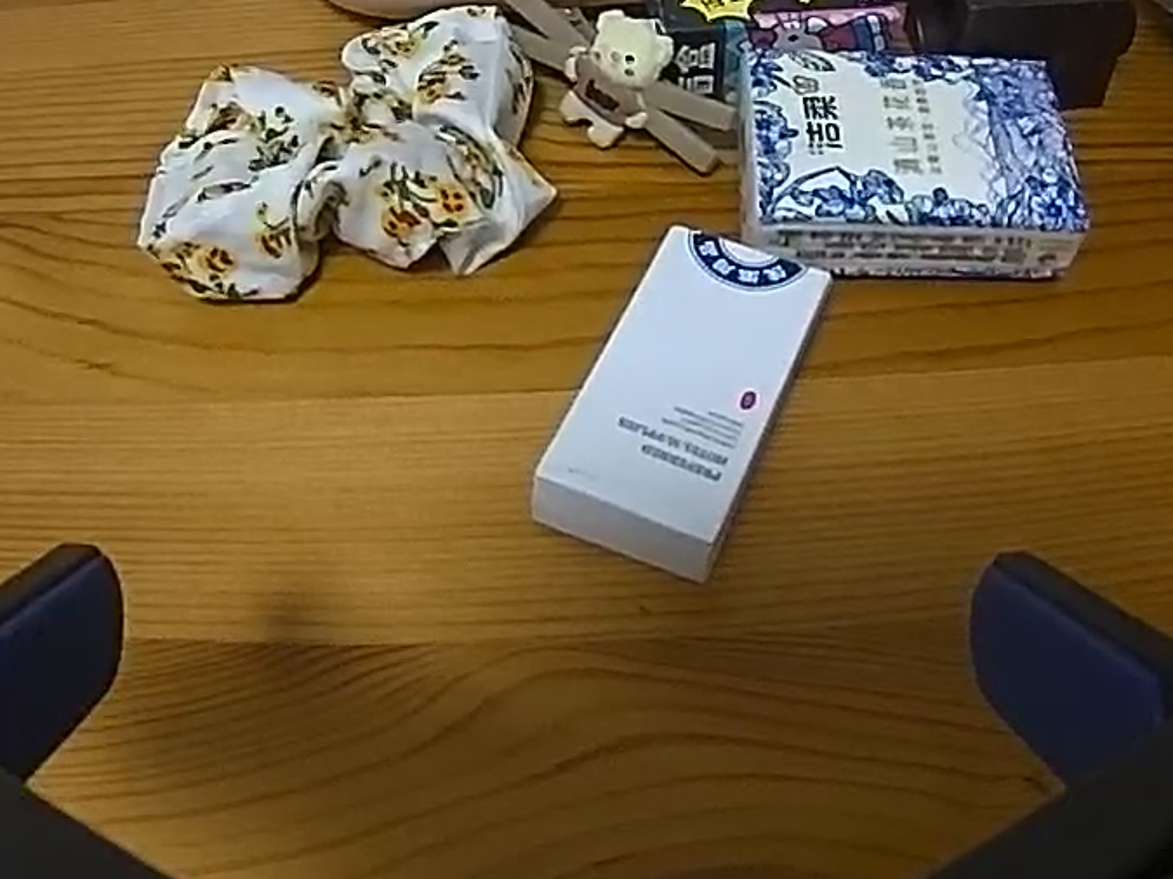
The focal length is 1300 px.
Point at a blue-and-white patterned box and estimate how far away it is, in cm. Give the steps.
Location: (911, 164)
Edge pixels: (735, 133), (1086, 195)
Apparent size = √((1086 − 735)² + (195 − 133)²) = 356 px
True size ≈ 6.8 cm
Depth = focal length × true size ÷ apparent size = 1300 × 6.8 ÷ 356 = 24.8 cm
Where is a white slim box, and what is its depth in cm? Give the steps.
Location: (685, 400)
Edge pixels: (593, 362), (766, 435)
Apparent size = √((766 − 593)² + (435 − 362)²) = 188 px
True size ≈ 3.1 cm
Depth = focal length × true size ÷ apparent size = 1300 × 3.1 ÷ 188 = 21.4 cm
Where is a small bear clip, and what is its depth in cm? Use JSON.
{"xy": [614, 70], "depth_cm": 26.3}
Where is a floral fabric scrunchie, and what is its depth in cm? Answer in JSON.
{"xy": [351, 183], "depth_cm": 23.3}
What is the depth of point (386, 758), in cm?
18.9
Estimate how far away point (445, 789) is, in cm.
18.5
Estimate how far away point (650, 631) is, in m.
0.201
